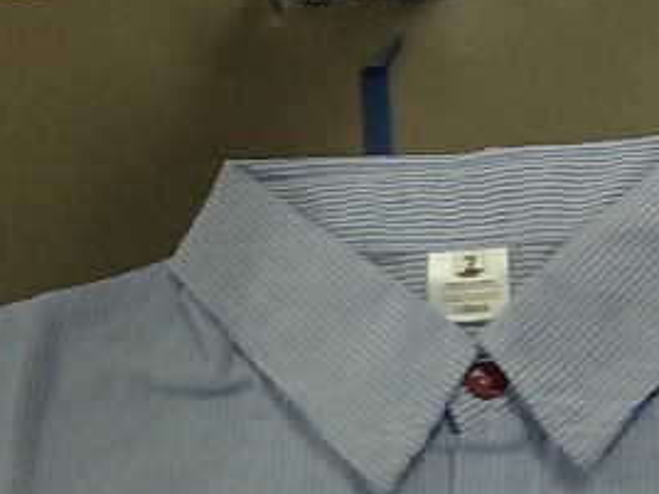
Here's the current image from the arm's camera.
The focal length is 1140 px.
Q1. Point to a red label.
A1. not in this picture

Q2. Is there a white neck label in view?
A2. yes

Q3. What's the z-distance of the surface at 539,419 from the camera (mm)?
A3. about 320 mm

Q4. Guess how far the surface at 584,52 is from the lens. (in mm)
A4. about 385 mm

